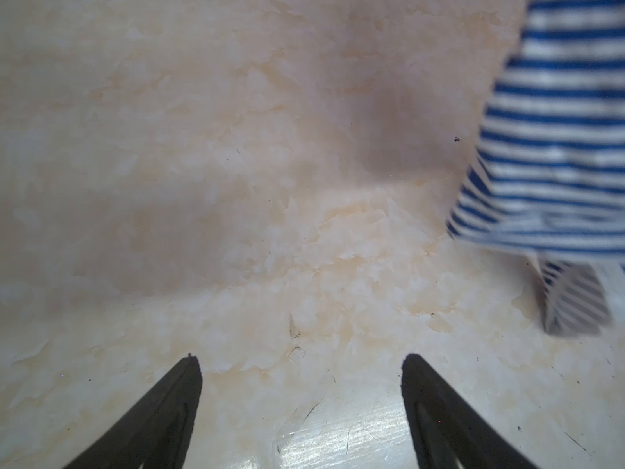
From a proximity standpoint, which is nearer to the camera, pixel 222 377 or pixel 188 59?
pixel 222 377

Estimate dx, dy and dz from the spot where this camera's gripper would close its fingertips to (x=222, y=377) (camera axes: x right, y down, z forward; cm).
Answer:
(-7.1, 6.5, 12.5)

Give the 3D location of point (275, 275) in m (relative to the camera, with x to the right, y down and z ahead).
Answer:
(-0.036, 0.036, 0.249)

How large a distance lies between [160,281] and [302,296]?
128mm

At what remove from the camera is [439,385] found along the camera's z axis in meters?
0.080

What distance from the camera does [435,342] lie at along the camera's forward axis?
0.889ft

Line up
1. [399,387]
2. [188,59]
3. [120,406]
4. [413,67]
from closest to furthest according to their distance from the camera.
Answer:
[120,406]
[399,387]
[188,59]
[413,67]

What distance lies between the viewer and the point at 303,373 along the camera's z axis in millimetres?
236

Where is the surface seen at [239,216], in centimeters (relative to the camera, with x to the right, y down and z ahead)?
(-7.2, -1.7, 25.4)

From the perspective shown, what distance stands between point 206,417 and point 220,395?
17mm

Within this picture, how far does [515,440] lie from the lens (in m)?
0.267

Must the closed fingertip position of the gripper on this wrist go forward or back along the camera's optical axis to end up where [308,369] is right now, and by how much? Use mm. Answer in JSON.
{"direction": "forward", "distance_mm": 142}

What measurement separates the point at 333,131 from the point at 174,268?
0.706ft

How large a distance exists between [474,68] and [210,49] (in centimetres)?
35.6

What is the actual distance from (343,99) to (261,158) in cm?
12.6

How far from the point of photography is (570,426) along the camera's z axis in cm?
28.3

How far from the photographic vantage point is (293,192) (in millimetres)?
272

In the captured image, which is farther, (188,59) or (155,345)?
(188,59)

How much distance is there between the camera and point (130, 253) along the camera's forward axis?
0.225 meters

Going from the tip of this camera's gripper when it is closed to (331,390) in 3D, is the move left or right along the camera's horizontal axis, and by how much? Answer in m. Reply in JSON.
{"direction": "right", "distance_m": 0.022}

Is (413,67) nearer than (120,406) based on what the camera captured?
No

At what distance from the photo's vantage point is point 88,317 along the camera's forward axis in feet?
0.681

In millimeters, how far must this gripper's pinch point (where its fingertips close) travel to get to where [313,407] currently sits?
165

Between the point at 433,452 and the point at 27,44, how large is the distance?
43.7 centimetres

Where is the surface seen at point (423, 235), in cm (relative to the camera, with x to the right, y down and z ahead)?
(12.1, 0.0, 29.5)

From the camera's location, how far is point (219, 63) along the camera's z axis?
11.26 inches

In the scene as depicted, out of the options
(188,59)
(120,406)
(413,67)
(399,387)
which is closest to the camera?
(120,406)
